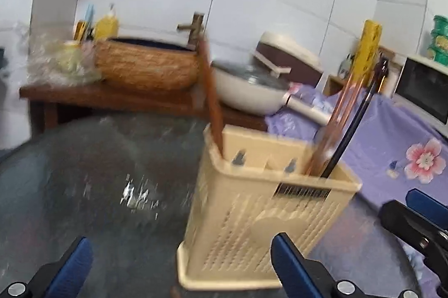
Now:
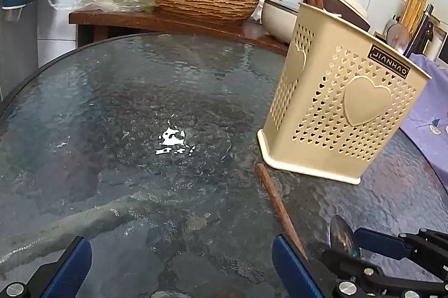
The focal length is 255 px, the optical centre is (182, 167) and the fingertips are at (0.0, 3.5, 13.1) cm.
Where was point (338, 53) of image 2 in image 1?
[238, 198]
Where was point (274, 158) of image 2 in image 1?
[190, 278]
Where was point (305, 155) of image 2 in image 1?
[221, 275]
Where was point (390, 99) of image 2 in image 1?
[308, 219]
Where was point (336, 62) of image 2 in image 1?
[237, 205]
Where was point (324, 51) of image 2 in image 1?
[222, 199]
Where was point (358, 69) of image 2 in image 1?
[264, 206]
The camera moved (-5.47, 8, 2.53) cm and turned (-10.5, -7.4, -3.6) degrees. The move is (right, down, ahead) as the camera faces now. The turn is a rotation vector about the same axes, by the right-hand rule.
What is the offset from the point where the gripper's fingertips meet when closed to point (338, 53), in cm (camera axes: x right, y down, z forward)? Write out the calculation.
Match in image 1: (238, 198)
Lens distortion: too large to triangulate
Estimated depth ~ 15.2 cm
Right of the camera ~ 11.8 cm
Down from the camera ~ -8.6 cm
From the fingertips = (right, down, depth) - fingertips = (11.8, -8.6, 15.2) - (0.0, 3.5, 13.1) = (11.8, -12.1, 2.1) cm
Between the fingers? no
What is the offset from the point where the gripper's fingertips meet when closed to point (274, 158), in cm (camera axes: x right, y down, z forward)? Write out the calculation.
Match in image 1: (190, 278)
Lens distortion: too large to triangulate
Estimated depth ~ 23.8 cm
Right of the camera ~ 8.9 cm
Down from the camera ~ -0.8 cm
From the fingertips = (right, down, depth) - fingertips = (8.9, -0.8, 23.8) - (0.0, 3.5, 13.1) = (8.9, -4.3, 10.7) cm
Between the fingers? no
